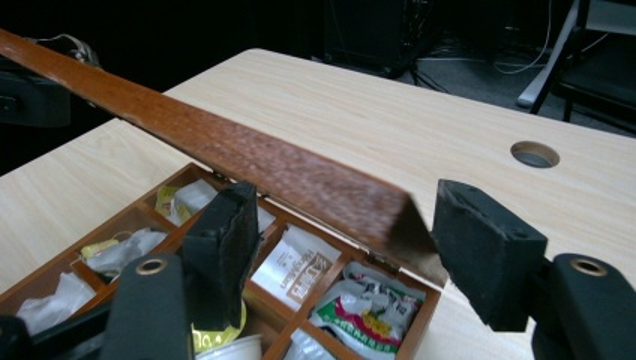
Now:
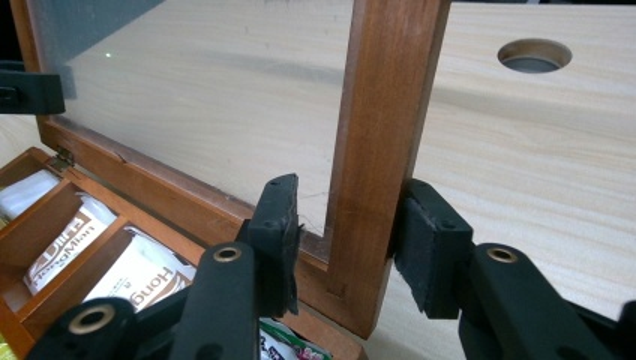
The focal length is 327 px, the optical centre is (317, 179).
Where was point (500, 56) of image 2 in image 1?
[512, 149]
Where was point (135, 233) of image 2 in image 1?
[289, 227]
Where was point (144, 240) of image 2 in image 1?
[296, 232]
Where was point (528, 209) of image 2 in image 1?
hidden
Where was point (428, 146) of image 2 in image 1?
hidden
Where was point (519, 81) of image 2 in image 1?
[524, 171]
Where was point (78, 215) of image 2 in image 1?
hidden
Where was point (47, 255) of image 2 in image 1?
hidden
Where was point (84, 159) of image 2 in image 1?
[243, 177]
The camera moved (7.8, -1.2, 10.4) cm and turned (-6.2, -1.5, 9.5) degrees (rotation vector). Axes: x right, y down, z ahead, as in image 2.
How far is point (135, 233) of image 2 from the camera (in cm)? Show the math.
Match in image 1: (289, 227)
Lens distortion: small
Corrected for the turn = (289, 227) rotated by (6.2, 1.5, -9.5) degrees = (303, 195)
Disparity in x = 303 - 135 = 168 px
Pixels from centre = 303 - 317 = -14 px
Depth = (focal length * move right - pixels from centre * move ahead) / disparity = (327 * 7.8 - (-14) * 10.4) / 168 = (2550.6 - (-145.6)) / 168 = 2696.2 / 168 = 16.0 cm
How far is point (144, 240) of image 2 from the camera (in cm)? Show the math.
Match in image 1: (296, 232)
Lens distortion: small
Corrected for the turn = (296, 232) rotated by (6.2, 1.5, -9.5) degrees = (311, 198)
Disparity in x = 311 - 144 = 167 px
Pixels from centre = 311 - 317 = -6 px
Depth = (focal length * move right - pixels from centre * move ahead) / disparity = (327 * 7.8 - (-6) * 10.4) / 167 = (2550.6 - (-62.4)) / 167 = 2613 / 167 = 15.6 cm
